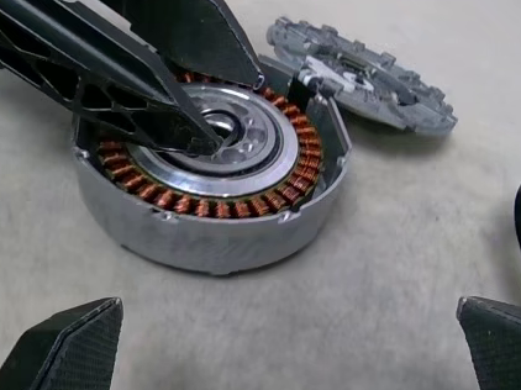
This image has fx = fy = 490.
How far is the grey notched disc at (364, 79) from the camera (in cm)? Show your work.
Actual span ≈ 8.8 cm
Edges: (268, 35), (456, 122)
Apparent span = √((456 - 268)² + (122 - 35)²) = 207 px
Depth = focal length · actual span / apparent span = 490 · 8.8 / 207 = 20.8 cm
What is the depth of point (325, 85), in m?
0.182
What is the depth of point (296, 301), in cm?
15.5
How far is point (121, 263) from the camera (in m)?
0.153
